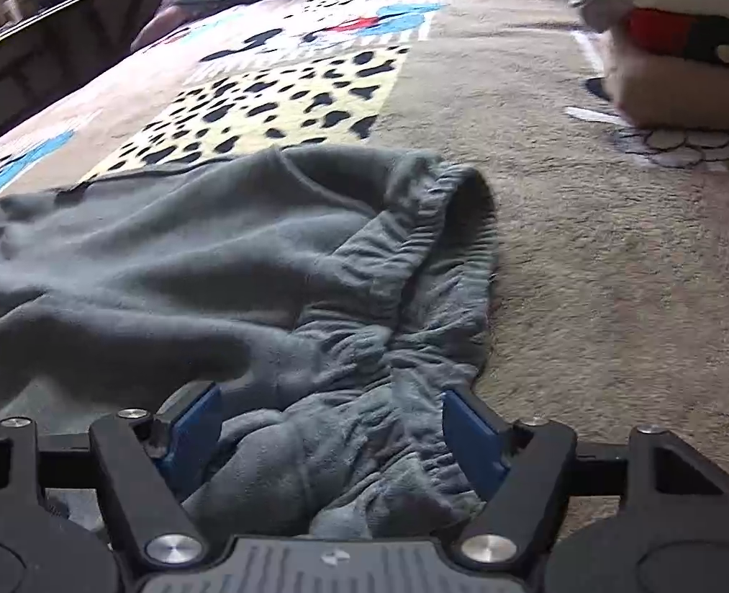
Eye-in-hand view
> From this vantage point, how far off is the spot at 609,4?
~32 cm
> Okay, the spot at 640,472 versus the spot at 247,485: which one's closer to the camera?
the spot at 640,472
> Depth comparison between the spot at 524,122 and the spot at 325,392: which is farther?
the spot at 524,122
> What's the depth to the spot at 110,468?
~7 cm
> Tell me the distance between the spot at 140,452 and the spot at 640,472.
~8 cm
> Guess how far the spot at 140,452 is from the lens.
~8 cm
